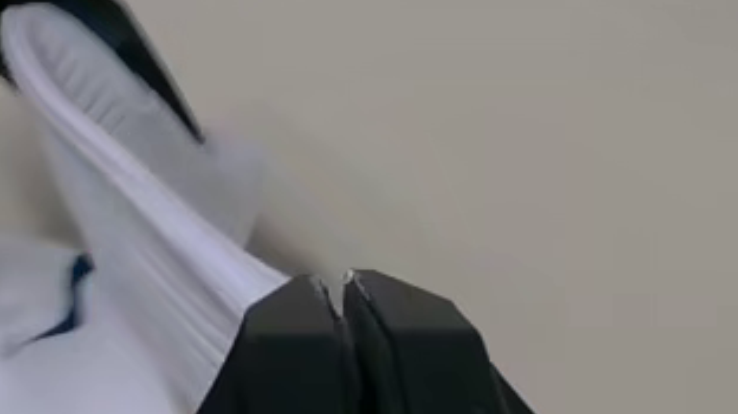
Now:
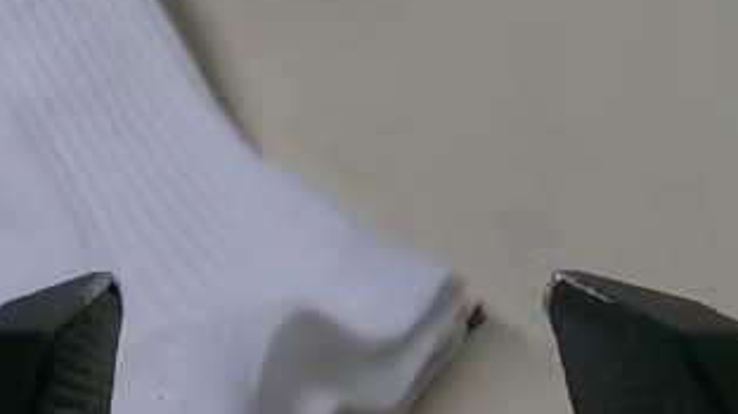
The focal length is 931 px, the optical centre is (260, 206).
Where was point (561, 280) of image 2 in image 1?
on the gripper
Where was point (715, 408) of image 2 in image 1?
on the gripper
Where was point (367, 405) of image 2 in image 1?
out of view
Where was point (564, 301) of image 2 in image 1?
on the gripper
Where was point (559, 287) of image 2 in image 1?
on the gripper
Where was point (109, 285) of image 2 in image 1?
on the gripper
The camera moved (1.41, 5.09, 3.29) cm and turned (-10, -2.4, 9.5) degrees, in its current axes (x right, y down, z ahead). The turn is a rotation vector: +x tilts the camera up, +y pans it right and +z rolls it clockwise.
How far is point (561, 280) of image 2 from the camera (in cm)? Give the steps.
Match in image 1: it moves with the camera, so can't triangulate
Depth ≈ 11.1 cm
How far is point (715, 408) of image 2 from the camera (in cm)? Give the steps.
Match in image 1: it moves with the camera, so can't triangulate
Depth ≈ 7.0 cm
